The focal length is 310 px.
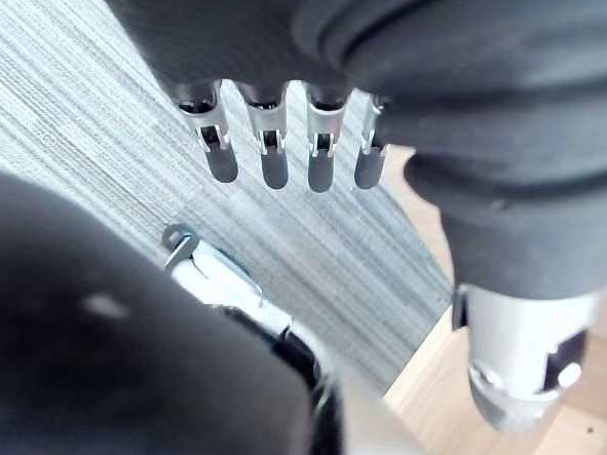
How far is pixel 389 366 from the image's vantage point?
2.240ft

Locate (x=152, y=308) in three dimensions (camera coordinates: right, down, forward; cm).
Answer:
(-3.3, 1.8, 6.8)

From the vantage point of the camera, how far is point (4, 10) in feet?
1.808

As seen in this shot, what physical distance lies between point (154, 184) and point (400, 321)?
589mm

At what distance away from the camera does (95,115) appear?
1.884 ft

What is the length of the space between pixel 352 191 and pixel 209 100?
1.983ft

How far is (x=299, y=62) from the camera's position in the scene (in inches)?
2.45

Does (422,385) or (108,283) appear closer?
(108,283)

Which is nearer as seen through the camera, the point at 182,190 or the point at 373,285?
the point at 182,190

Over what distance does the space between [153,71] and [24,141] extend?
0.650 meters

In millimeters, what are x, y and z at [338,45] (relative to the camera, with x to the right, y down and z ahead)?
(5, -28, 50)

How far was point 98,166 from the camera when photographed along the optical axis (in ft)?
1.869

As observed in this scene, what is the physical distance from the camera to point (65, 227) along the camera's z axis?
7.1cm

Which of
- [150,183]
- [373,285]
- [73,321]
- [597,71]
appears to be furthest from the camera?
[373,285]

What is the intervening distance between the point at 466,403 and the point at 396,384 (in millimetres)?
155

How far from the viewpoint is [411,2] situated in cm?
4.0

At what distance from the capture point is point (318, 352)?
12.2 cm

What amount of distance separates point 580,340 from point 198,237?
595 millimetres

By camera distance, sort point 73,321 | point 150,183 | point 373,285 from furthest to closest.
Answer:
1. point 373,285
2. point 150,183
3. point 73,321

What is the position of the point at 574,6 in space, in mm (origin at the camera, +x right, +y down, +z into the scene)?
(28, -22, 32)

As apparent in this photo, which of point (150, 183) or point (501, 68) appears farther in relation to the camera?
point (150, 183)

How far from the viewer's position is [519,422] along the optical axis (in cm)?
6.4

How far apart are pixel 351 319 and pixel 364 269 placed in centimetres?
11.4
